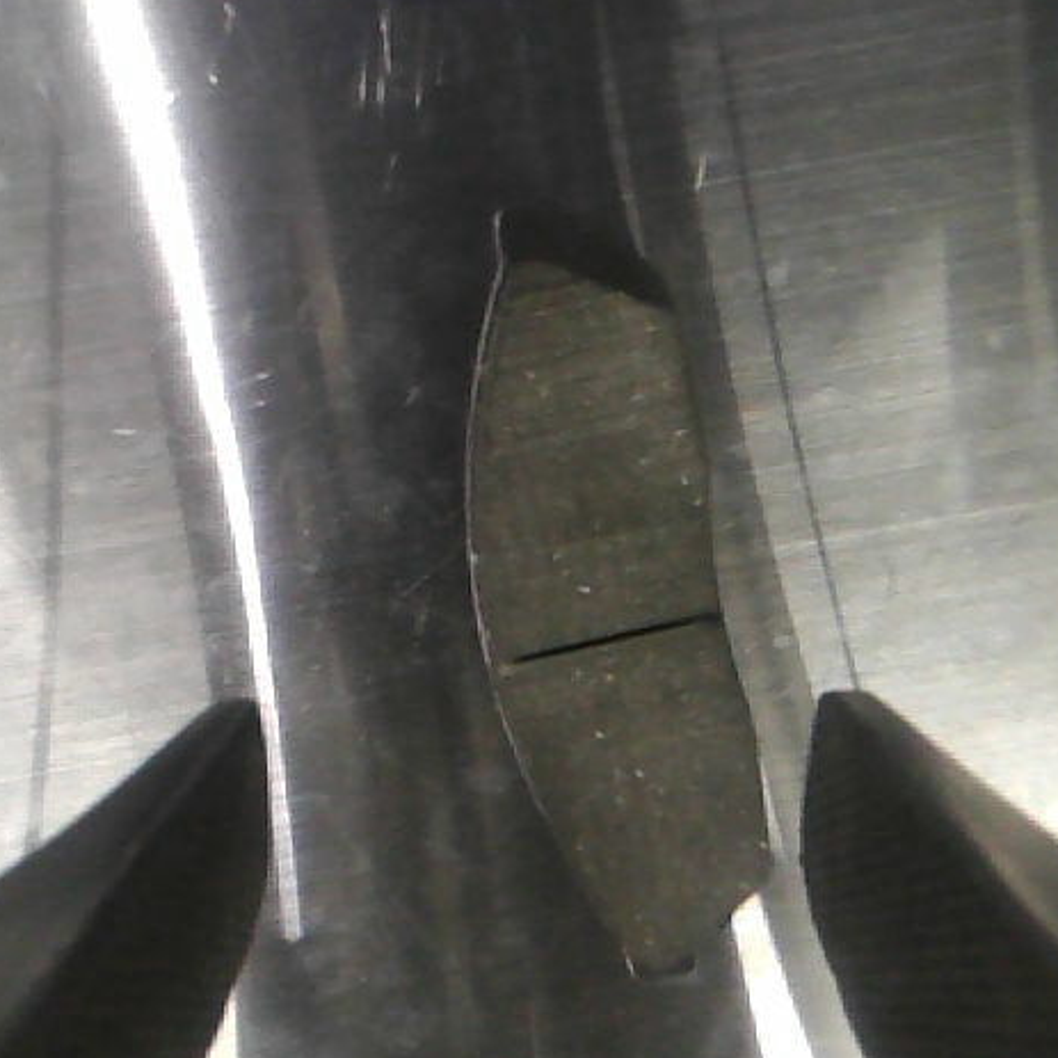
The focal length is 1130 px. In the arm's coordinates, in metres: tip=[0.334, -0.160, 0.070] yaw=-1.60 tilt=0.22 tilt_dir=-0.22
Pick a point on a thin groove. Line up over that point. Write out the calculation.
Thin groove: pixel (725, 71)
Where the gripper would land: (525, 637)
Error right in the image: about 0.030 m
Error up in the image: about 0.084 m
Image right, in the arm's axes = (cos(yaw), sin(yaw)) = (cos(-1.60), sin(-1.60)) = (-0.029, -1.000)
Image up, in the arm's axes = (-sin(yaw), cos(yaw)) = (1.000, -0.029)
Move = error right * image right + error up * image up = 0.030 * (-0.029, -1.000) + 0.084 * (1.000, -0.029) = (0.083, -0.032) m
Target = tip + move = (0.334, -0.160) + (0.083, -0.032) = (0.417, -0.192) m
Distance to move = sqrt(0.083^2 + (-0.032)^2) = 0.089 m
Lined up before the move (within 0.02 m)? 0.089 >= 0.02, so no
